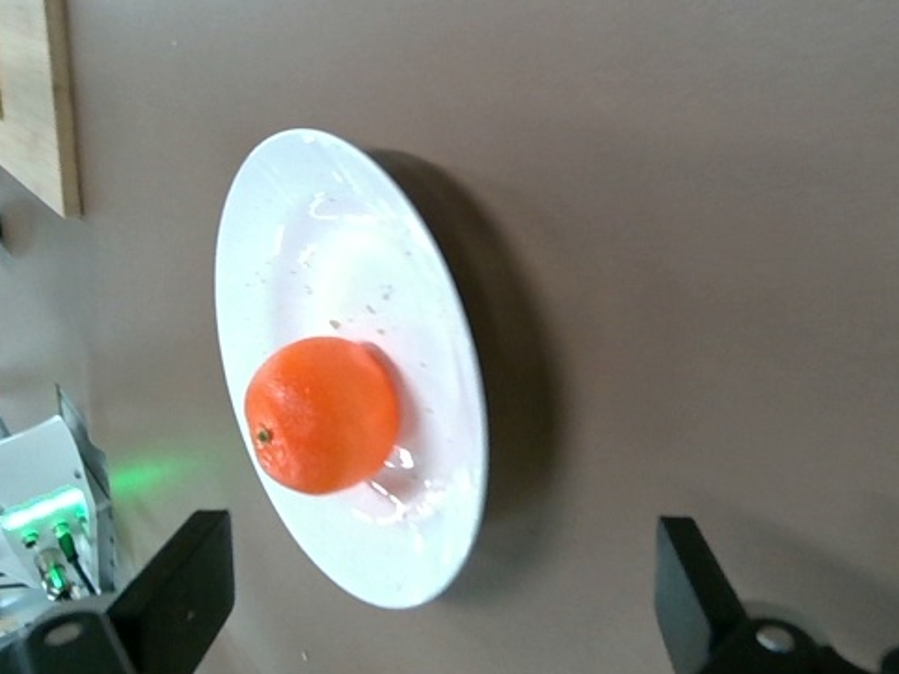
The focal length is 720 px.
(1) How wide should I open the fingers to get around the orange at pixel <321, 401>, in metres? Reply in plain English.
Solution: The orange at pixel <321, 401> is roughly 0.068 m across.
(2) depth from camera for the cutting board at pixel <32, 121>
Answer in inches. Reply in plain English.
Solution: The cutting board at pixel <32, 121> appears at a camera distance of 28.6 in.
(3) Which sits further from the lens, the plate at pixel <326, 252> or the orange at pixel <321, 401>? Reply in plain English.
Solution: Of the orange at pixel <321, 401> and the plate at pixel <326, 252>, the one farther from the camera is the plate.
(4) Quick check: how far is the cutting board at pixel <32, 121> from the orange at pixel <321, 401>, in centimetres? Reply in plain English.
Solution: The distance separating the cutting board at pixel <32, 121> and the orange at pixel <321, 401> is roughly 61.1 cm.
